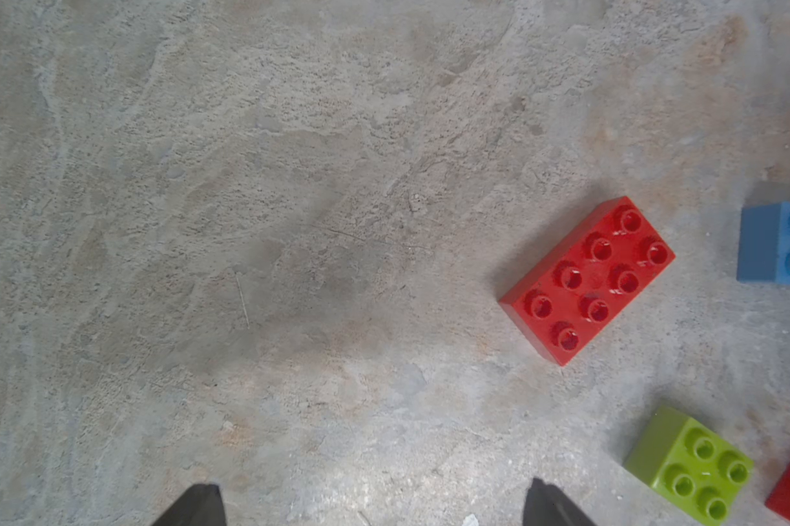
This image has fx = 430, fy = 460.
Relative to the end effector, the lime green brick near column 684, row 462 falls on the right.
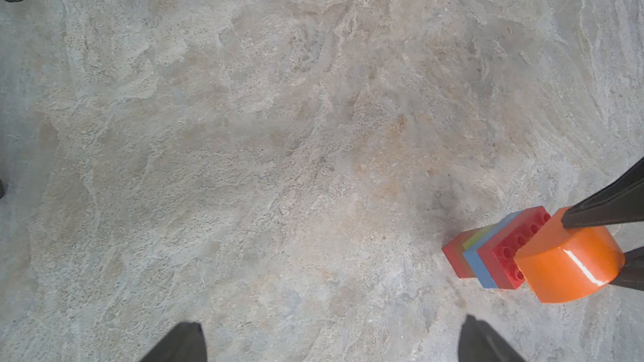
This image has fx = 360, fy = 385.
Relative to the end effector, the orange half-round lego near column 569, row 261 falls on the right.
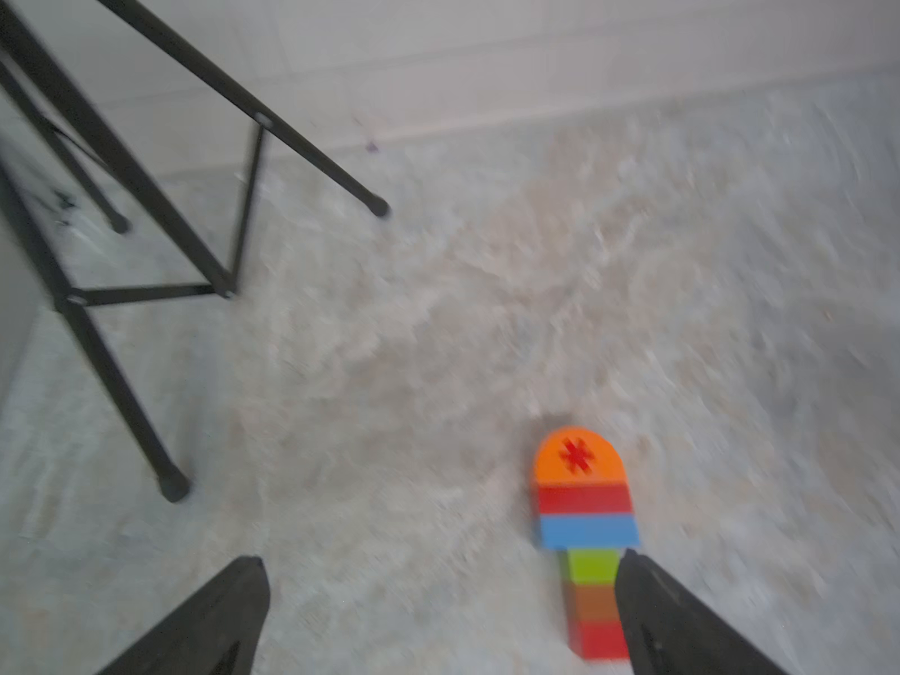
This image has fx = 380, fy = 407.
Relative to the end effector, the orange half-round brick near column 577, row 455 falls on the right.
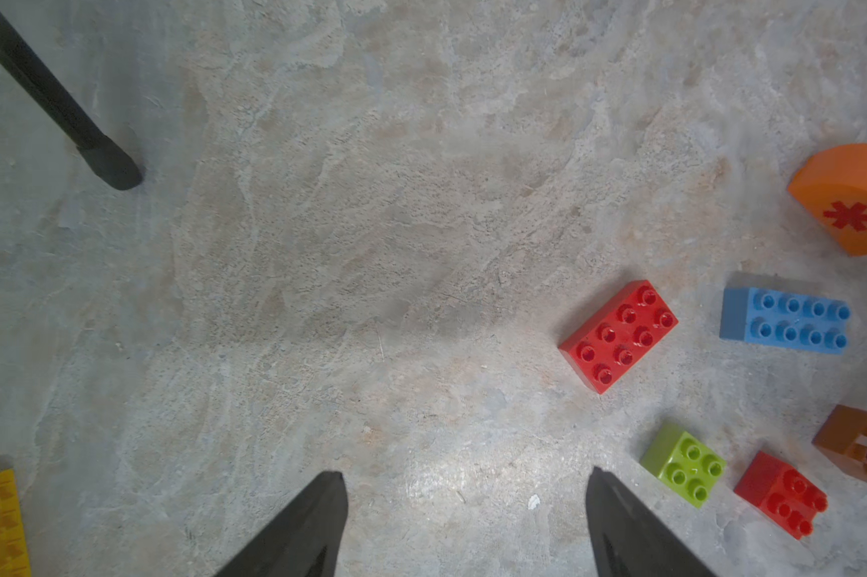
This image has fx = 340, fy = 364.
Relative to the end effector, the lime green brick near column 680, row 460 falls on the right.
